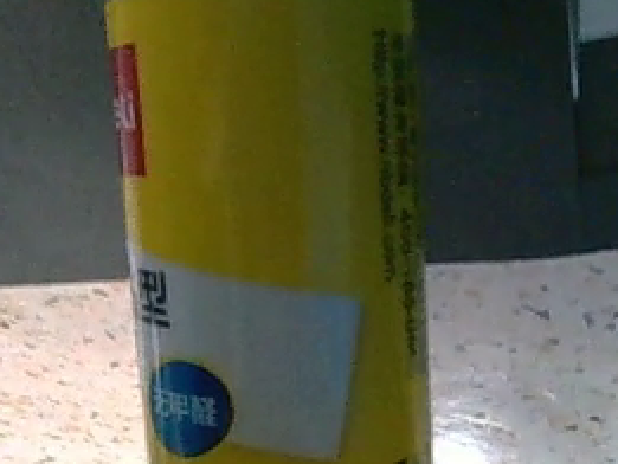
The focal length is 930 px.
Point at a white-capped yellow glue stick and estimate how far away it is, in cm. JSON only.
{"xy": [259, 8], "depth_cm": 6.6}
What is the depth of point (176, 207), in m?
0.071
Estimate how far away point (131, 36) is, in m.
0.071
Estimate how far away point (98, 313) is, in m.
0.165
